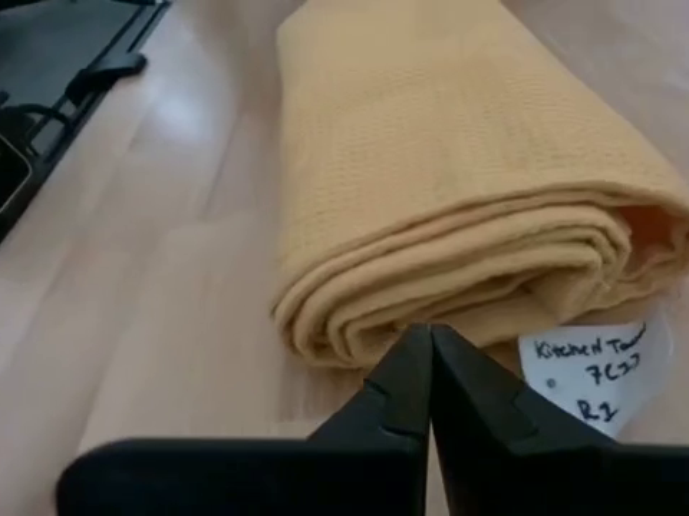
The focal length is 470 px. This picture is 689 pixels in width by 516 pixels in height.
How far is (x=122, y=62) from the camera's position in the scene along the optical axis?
1.196 feet

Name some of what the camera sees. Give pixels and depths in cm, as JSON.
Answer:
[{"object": "white tag", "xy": [599, 364], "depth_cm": 12.3}]

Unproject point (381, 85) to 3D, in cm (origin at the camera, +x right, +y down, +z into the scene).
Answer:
(1.4, -6.6, 17.8)

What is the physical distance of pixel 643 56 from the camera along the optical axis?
0.730 feet

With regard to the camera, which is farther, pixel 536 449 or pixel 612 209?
pixel 612 209

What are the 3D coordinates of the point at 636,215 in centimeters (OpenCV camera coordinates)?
(7.9, -1.2, 11.9)

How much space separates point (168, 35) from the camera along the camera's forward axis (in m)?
0.40

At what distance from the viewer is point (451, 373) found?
8.0cm

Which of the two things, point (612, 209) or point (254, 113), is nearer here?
point (612, 209)

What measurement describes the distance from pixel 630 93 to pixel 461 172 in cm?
14.2

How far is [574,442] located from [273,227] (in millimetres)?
164

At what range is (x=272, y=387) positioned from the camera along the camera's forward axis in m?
0.15

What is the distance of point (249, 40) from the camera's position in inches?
13.82

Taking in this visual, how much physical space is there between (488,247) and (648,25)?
8.86 inches

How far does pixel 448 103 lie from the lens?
0.15 meters

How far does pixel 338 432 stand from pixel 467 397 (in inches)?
0.93

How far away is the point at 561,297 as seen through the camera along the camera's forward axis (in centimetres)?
12.3

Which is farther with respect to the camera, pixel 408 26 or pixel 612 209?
pixel 408 26
